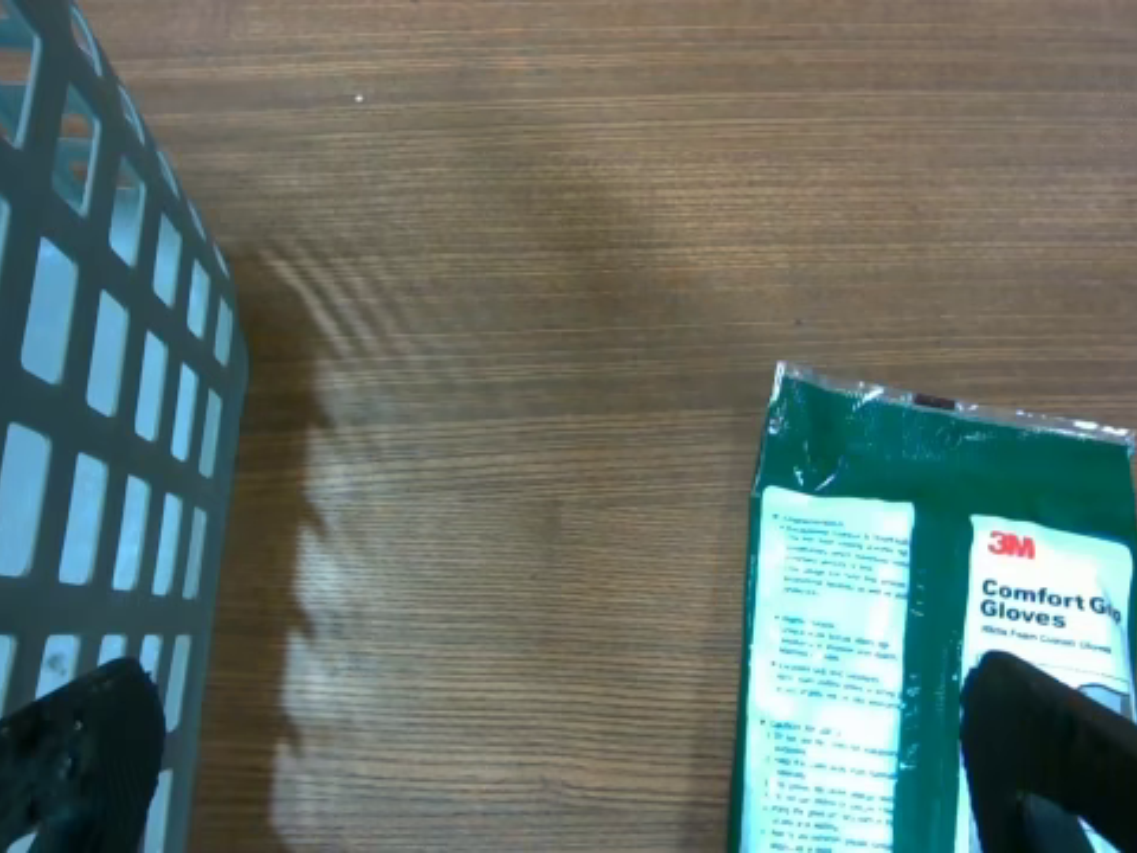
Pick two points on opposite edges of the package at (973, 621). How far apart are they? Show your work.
Actual span ≈ 13.0 cm
Endpoints: (746, 606), (1136, 632)
Span in pixels = √((1136 − 746)² + (632 − 606)²) = 391 px
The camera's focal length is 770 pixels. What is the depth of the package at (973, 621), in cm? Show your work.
Distance from the camera = focal length × actual span / span in pixels = 770 × 13.0 / 391 = 25.6 cm
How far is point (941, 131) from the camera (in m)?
0.322
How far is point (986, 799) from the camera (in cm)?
8.6
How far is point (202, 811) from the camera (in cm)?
25.3
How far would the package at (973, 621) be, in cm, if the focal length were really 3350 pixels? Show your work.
Distance from the camera = focal length × actual span / span in pixels = 3350 × 13.0 / 391 = 111.4 cm
